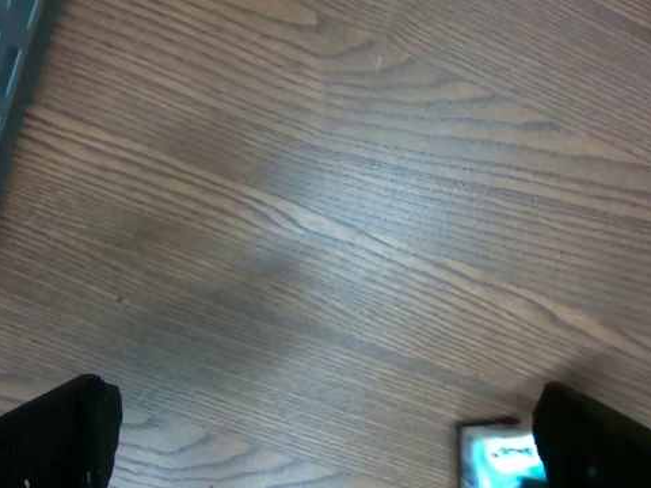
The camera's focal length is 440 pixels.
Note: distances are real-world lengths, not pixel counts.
Now find how far the spot at (604, 143) is from the spot at (453, 362). Tell me briefly. Looks like 19.4cm.
Is it the case that the spot at (167, 42) lies farther from the camera than the spot at (604, 143)? (yes/no) No
Quick one: depth of the spot at (31, 174)? Tell me briefly. Around 26.8cm.
Where along the depth axis is the spot at (453, 362), counting from the camera? Tell me briefly. It's about 31.1cm away.
Are the camera and the spot at (634, 384) separated by more than 22cm? (yes/no) Yes
